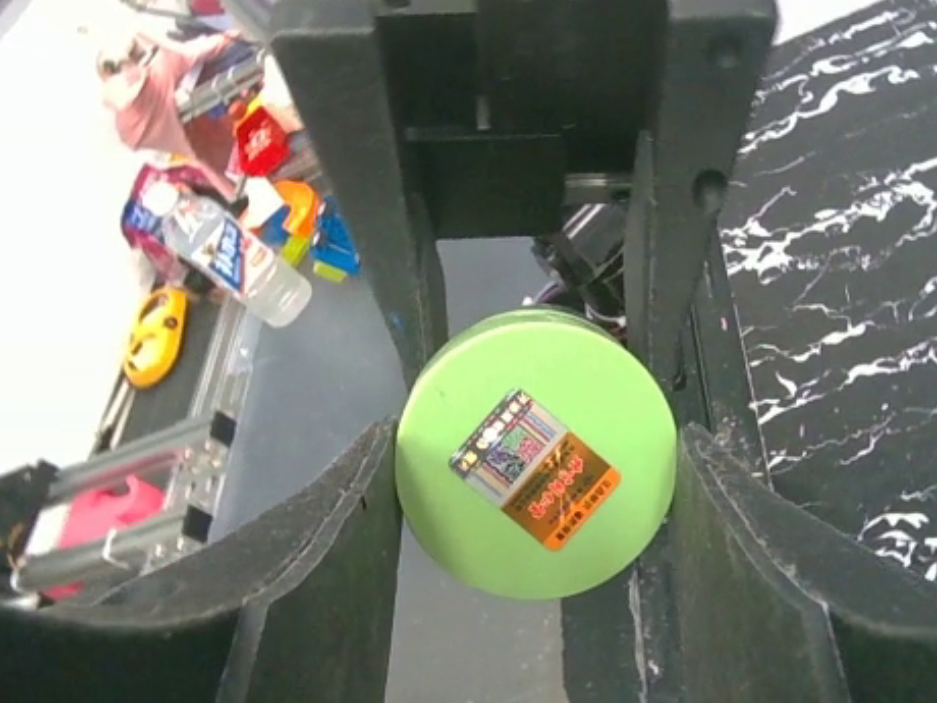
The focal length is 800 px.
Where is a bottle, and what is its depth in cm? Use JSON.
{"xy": [198, 229], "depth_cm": 80.7}
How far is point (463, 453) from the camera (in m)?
0.136
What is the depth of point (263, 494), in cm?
76.6
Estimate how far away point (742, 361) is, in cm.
58.5
